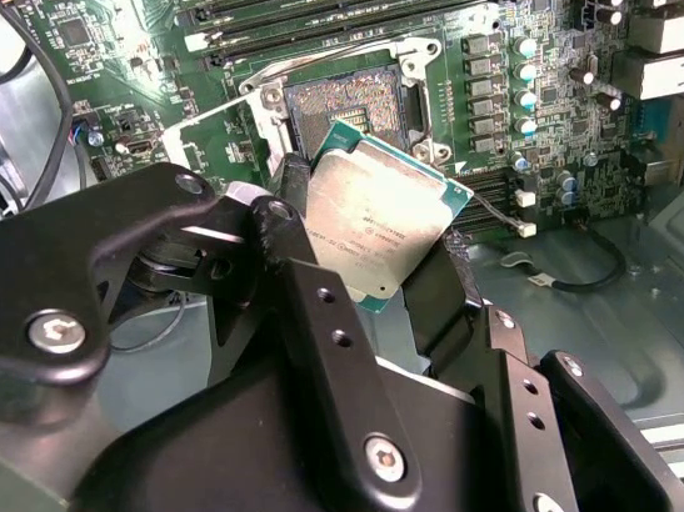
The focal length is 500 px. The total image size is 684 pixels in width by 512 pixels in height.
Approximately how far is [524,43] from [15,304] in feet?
0.813

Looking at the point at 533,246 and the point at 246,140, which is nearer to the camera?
the point at 246,140

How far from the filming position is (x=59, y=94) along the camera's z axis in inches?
9.44

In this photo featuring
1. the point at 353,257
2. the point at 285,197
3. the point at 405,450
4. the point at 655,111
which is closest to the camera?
the point at 405,450

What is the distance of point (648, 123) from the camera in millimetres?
262

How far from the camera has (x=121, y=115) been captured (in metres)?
0.255

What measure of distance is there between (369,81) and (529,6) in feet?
0.274

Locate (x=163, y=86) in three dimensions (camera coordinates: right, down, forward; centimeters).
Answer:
(-9.1, -8.6, 24.8)

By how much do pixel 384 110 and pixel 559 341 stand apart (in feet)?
0.469

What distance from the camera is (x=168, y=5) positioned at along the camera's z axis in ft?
0.748

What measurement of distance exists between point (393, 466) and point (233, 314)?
2.35 inches

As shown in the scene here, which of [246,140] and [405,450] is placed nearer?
[405,450]

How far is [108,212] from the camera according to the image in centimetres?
8.6

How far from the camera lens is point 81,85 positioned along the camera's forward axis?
0.246 metres

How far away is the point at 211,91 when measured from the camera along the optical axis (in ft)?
0.821

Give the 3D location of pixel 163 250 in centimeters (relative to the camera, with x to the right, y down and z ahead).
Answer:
(-3.8, -0.1, 10.5)

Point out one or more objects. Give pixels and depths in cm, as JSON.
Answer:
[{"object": "cpu", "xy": [375, 222], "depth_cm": 14.3}]

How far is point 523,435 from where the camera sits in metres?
0.082
